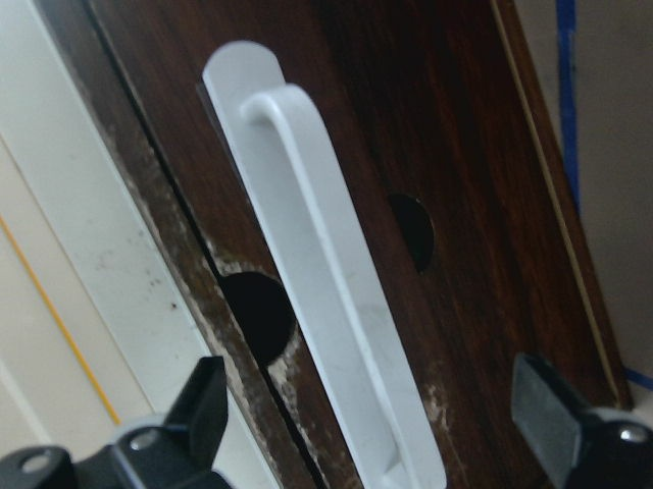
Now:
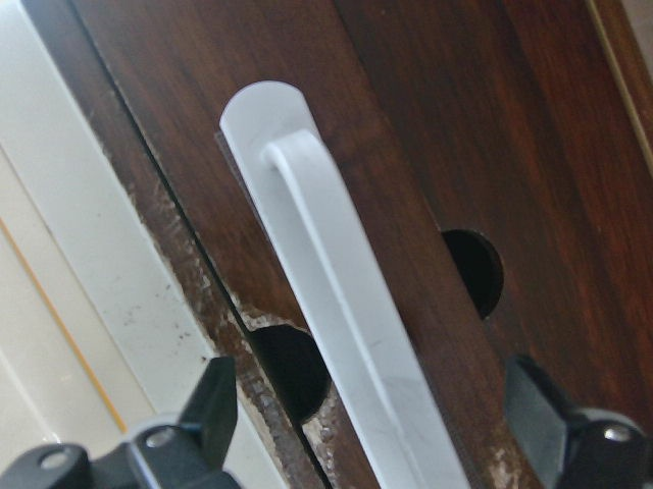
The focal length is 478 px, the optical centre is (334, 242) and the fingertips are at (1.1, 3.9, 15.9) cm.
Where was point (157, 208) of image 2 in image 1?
[137, 152]
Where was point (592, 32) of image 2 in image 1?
[498, 40]
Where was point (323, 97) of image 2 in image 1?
[292, 64]
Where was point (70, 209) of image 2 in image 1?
[41, 147]
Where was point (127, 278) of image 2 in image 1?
[99, 222]
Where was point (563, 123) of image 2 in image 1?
[478, 112]
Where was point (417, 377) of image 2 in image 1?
[384, 305]
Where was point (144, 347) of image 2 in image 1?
[114, 293]
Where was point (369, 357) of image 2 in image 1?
[345, 287]
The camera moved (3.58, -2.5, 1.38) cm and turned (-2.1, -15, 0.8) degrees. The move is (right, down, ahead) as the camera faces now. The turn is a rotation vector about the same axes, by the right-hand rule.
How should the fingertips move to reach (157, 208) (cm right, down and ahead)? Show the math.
Match in image 1: (137, 152)
Lens distortion: small
Without the rotation = (137, 152) rotated by (2.1, 15, -0.8) degrees = (270, 142)
Parallax in x = 270 - 157 = 113 px
Pixels from centre = 270 - 334 = -64 px
Depth = (focal length × move right - pixels from centre × move ahead) / parallax = (478 × 3.58 - (-64) × 1.38) / 113 = (1711.24 - (-88.32)) / 113 = 1799.56 / 113 = 15.9 cm
Right of the camera = (x - centre x) × depth / focal length = (157 - 334) × 15.9 / 478 = -5.9 cm
Down from the camera = (y - centre y) × depth / focal length = (208 - 242) × 15.9 / 478 = -1.1 cm
From the fingertips = (right, down, depth) - fingertips = (-5.9, -1.1, 15.9) - (1.1, 3.9, 15.9) = (-7.0, -5.0, 0.0) cm
Would the fingertips close on that exact spot? no
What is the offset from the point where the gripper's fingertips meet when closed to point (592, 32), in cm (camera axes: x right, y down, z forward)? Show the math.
Match in image 1: (498, 40)
Lens distortion: small
Without the rotation = (498, 40) rotated by (2.1, 15, -0.8) degrees = (657, -15)
Parallax in x = 657 - 592 = 65 px
Pixels from centre = 657 - 334 = 323 px
Depth = (focal length × move right - pixels from centre × move ahead) / parallax = (478 × 3.58 - 323 × 1.38) / 65 = (1711.24 - 445.74) / 65 = 1265.5 / 65 = 19.5 cm
Right of the camera = (x - centre x) × depth / focal length = (592 - 334) × 19.5 / 478 = 10.5 cm
Down from the camera = (y - centre y) × depth / focal length = (32 - 242) × 19.5 / 478 = -8.6 cm
From the fingertips = (right, down, depth) - fingertips = (10.5, -8.6, 19.5) - (1.1, 3.9, 15.9) = (9.4, -12.5, 3.6) cm
Would the fingertips close on that exact spot? no
